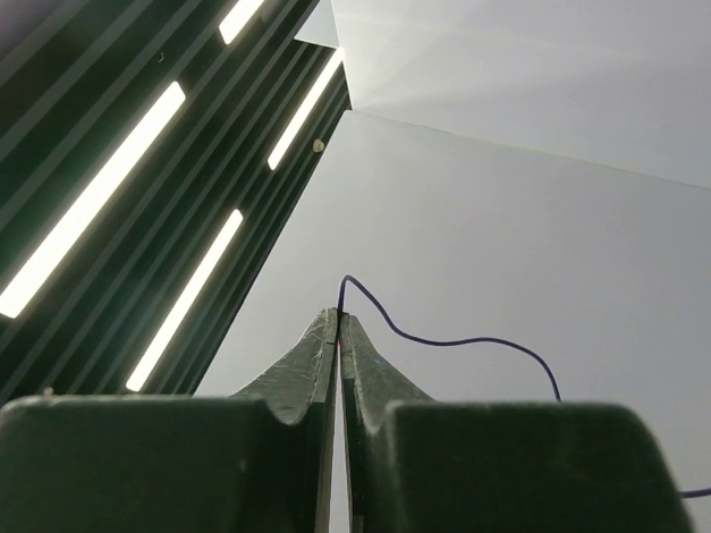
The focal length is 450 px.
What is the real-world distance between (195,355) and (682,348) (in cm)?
232.5

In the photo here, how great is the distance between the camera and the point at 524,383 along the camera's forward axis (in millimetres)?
726

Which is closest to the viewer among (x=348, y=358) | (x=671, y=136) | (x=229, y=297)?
(x=348, y=358)

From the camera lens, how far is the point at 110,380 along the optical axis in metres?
1.968

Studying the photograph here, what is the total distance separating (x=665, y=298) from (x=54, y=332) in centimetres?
189.0

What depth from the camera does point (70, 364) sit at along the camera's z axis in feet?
5.749

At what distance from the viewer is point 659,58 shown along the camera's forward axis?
2.223ft

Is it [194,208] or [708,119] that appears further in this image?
[194,208]

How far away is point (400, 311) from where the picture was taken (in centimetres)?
80.8

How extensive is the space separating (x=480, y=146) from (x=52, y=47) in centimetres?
134.4

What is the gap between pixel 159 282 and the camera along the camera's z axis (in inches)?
81.99

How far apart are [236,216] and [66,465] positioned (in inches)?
101.11

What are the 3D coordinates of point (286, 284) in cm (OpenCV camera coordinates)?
(-13.4, 3.4, 85.9)

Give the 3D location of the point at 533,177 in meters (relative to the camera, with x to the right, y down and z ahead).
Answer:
(0.357, -0.178, 0.898)

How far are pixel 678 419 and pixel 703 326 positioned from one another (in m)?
0.164

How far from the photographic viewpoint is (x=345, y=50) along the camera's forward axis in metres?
0.862

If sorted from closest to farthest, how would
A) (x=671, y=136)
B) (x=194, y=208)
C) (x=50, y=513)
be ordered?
(x=50, y=513) → (x=671, y=136) → (x=194, y=208)

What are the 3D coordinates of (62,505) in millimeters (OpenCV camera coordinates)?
(-19, 16, 28)

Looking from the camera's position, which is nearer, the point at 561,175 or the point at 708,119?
the point at 708,119

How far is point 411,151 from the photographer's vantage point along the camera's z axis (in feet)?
3.170

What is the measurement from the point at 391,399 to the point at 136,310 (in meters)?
2.181

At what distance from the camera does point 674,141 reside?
0.788 m

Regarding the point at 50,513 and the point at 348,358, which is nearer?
the point at 50,513
